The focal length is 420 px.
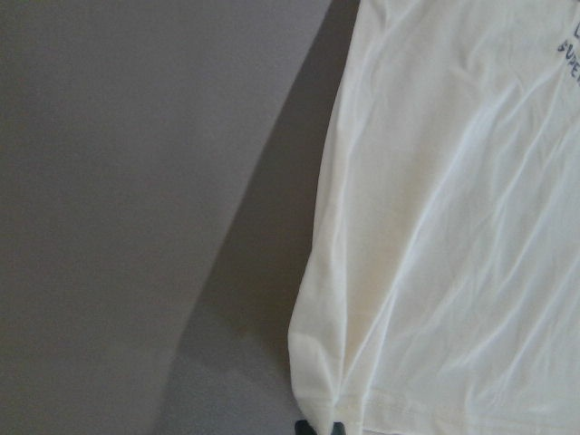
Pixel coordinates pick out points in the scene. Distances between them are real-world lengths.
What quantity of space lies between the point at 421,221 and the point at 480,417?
0.135 meters

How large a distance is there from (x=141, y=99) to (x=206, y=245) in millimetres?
60

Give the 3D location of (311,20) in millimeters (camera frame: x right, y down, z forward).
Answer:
(9, -84, 178)

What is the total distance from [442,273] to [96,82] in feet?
0.611

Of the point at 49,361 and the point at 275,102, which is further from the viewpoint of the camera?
the point at 275,102

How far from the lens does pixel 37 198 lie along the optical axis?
5.59 inches

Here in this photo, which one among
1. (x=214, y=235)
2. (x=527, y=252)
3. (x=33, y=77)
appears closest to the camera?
(x=33, y=77)

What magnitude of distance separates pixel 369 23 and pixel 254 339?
149 mm

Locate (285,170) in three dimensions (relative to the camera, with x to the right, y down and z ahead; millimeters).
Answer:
(-2, -21, 180)

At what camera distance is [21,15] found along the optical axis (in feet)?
0.438

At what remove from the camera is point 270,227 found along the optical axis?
18.1cm

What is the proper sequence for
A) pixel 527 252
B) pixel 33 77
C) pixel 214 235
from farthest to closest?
pixel 527 252
pixel 214 235
pixel 33 77

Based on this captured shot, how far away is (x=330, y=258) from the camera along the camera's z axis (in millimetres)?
182

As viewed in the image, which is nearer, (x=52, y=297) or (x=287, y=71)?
(x=52, y=297)

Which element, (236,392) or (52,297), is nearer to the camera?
(52,297)

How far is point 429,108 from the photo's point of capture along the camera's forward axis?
20.9 cm

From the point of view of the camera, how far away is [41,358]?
149 millimetres

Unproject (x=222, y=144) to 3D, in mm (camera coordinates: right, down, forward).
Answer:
(-27, -30, 167)

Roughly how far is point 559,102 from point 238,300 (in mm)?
224

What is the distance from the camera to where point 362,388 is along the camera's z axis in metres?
0.208

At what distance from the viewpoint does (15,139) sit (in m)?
0.137

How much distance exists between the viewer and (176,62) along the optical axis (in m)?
0.156

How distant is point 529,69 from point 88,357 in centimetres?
26.3
